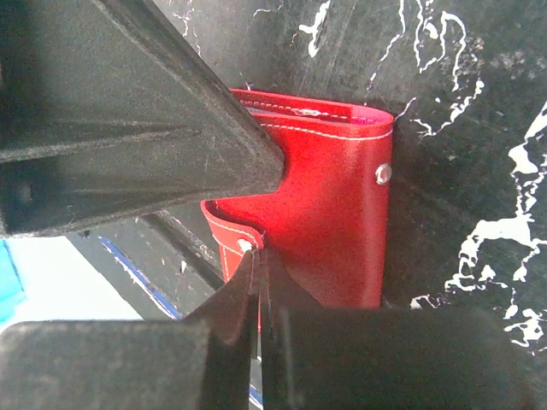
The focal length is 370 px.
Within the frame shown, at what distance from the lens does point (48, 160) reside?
0.09 m

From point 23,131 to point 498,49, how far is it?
11.2 centimetres

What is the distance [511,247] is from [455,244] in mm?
15

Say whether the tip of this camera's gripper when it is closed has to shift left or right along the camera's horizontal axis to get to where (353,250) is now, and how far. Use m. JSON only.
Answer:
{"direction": "right", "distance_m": 0.032}

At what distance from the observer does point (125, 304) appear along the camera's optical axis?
0.35 meters

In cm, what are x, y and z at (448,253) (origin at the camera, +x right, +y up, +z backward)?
(5.6, -1.5, -11.9)

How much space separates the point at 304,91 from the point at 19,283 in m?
0.79

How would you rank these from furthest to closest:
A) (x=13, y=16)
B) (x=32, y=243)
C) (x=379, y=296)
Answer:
(x=32, y=243) → (x=379, y=296) → (x=13, y=16)

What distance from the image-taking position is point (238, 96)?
0.464 ft

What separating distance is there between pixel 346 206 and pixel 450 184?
3.1 cm

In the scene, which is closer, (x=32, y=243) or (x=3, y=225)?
(x=3, y=225)

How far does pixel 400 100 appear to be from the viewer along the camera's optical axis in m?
0.11

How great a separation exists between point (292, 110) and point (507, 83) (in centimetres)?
6.3

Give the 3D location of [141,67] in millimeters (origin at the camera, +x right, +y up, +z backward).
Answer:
(-31, 32, -85)

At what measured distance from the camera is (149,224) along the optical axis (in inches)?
10.01

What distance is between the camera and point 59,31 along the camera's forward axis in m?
0.08

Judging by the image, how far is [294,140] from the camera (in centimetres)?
11.8

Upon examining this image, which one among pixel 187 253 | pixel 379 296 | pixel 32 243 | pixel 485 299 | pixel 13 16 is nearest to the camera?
pixel 13 16

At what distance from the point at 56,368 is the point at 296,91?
11.5 centimetres

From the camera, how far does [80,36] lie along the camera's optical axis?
0.253 ft

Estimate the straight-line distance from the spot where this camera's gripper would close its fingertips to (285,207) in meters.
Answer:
0.03

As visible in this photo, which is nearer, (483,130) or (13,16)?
(13,16)

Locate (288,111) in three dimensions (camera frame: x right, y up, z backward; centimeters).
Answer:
(0.5, 3.2, -12.9)

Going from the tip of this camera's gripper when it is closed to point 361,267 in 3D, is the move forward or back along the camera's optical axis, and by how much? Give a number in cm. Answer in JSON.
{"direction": "back", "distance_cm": 2.1}

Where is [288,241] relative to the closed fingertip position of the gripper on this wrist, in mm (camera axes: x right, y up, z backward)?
(10, 7, 10)

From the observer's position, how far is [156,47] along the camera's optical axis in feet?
0.27
